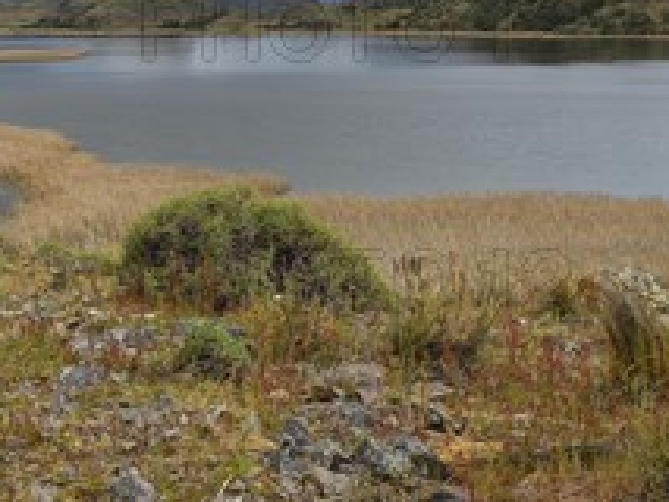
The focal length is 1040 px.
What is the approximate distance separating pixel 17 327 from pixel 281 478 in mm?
5977

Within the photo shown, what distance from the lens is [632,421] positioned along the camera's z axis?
9.41m

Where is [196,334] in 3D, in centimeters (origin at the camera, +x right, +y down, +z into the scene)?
(-139, 83, 1125)

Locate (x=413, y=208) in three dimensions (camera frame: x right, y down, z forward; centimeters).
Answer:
(303, -163, 3947)

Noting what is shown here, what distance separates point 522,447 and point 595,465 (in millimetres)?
759

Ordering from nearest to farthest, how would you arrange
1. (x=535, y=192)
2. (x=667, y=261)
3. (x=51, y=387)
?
(x=51, y=387), (x=667, y=261), (x=535, y=192)

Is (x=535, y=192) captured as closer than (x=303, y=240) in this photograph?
No

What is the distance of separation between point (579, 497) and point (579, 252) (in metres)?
23.2

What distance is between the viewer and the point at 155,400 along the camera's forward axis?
9667mm

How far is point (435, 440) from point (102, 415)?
111 inches

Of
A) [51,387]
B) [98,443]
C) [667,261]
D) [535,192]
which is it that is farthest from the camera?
[535,192]

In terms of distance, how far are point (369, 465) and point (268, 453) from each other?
789 millimetres

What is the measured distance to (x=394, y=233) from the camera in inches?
1371

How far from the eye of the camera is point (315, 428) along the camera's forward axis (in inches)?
364

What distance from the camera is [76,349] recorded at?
11.6 m

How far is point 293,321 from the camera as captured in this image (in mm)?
12645

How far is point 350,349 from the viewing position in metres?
12.6

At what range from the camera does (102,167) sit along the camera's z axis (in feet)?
174

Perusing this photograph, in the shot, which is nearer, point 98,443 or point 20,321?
point 98,443

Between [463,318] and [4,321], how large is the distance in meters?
5.59

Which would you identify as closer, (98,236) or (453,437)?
(453,437)

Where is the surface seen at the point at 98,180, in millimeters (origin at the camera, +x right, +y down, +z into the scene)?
(-10396, -3283, 48150)

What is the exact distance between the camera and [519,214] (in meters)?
37.7
